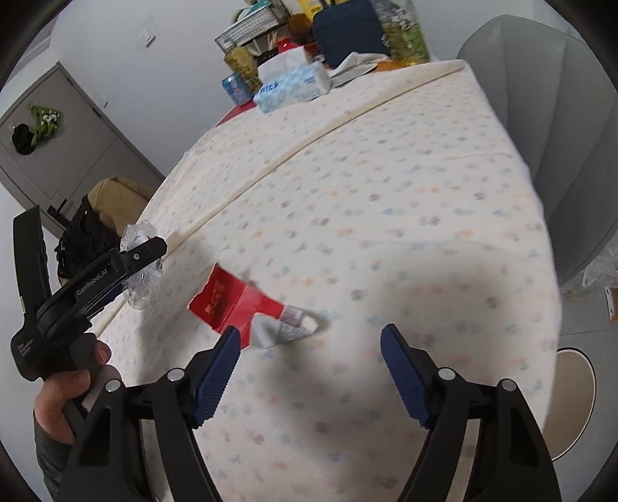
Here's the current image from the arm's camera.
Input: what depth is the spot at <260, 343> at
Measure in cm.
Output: Roughly 16.0 centimeters.
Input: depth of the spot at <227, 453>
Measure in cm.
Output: 12.6 centimeters or so.
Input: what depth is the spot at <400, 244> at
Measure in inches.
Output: 6.2 inches, roughly.
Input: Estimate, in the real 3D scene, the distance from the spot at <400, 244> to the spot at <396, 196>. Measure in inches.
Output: Estimated: 1.9 inches.
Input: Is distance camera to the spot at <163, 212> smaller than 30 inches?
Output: yes
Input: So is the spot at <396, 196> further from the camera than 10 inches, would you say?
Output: no
